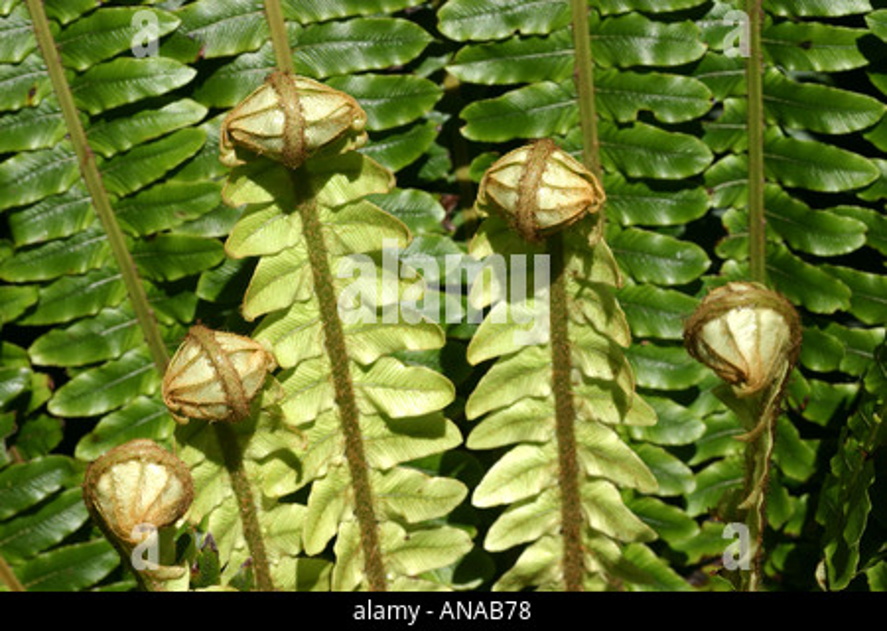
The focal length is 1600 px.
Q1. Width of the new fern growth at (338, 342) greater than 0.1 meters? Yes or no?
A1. no

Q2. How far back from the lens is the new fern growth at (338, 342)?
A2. Its depth is about 0.393 meters.

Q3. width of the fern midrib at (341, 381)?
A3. It's about 0.004 meters across.

